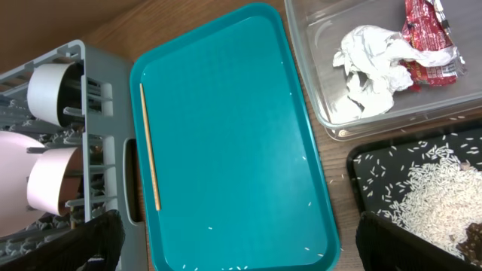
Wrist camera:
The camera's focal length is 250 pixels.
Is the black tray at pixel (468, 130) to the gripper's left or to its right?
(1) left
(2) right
(2) right
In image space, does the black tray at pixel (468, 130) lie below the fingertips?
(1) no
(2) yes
(1) no
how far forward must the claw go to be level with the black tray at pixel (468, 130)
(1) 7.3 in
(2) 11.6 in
(1) 7.3 in
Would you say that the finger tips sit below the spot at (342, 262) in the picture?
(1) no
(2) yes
(1) no
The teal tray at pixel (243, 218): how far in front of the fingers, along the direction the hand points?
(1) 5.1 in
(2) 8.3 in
(2) 8.3 in
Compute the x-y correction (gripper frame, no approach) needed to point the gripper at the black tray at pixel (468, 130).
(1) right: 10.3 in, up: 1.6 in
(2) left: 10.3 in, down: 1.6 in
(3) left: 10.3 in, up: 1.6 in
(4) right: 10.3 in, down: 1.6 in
(4) right: 10.3 in, down: 1.6 in
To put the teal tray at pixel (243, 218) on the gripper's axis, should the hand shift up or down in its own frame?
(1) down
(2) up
(1) down
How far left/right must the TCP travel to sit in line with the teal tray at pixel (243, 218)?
right: 0.2 in
